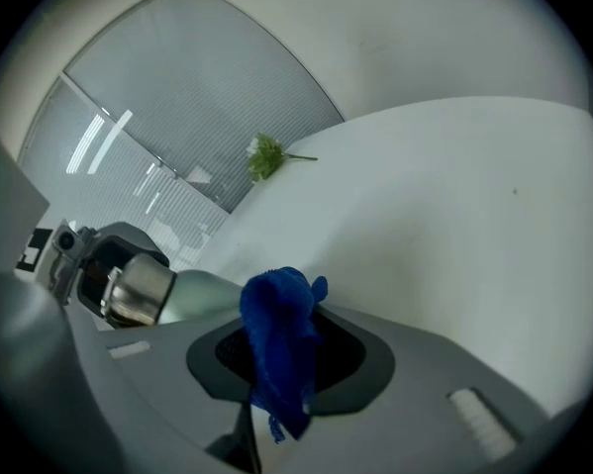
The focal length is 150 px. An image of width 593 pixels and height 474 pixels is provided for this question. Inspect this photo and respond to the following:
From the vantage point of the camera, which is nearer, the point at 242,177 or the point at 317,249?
the point at 317,249

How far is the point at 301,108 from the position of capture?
2.484ft

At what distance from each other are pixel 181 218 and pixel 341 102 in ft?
4.14

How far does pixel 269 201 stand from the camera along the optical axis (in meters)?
0.33

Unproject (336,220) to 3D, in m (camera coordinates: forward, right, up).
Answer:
(0.160, 0.043, 0.018)

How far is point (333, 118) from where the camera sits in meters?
0.87

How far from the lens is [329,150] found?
27.2 cm

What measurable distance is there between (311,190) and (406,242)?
16.6 centimetres

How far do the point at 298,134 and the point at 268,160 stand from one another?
54.6 cm

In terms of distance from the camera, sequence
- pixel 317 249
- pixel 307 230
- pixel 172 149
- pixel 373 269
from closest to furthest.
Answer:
pixel 373 269
pixel 317 249
pixel 307 230
pixel 172 149

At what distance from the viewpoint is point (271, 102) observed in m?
0.68

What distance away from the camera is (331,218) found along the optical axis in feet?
0.55

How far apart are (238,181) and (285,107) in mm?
537

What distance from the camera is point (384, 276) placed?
96mm

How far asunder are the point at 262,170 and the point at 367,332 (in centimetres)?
50.8

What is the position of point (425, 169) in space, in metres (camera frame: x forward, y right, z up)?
(0.110, 0.125, 0.064)

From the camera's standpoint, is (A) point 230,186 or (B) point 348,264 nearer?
(B) point 348,264

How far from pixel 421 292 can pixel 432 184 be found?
3.68 inches

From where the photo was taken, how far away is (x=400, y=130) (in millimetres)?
160

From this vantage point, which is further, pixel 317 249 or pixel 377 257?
pixel 317 249

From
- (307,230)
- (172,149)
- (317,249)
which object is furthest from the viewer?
(172,149)

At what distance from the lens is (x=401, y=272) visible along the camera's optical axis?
9.0 centimetres

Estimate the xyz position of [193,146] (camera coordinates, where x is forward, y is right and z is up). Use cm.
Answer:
(59.4, -52.2, 45.2)
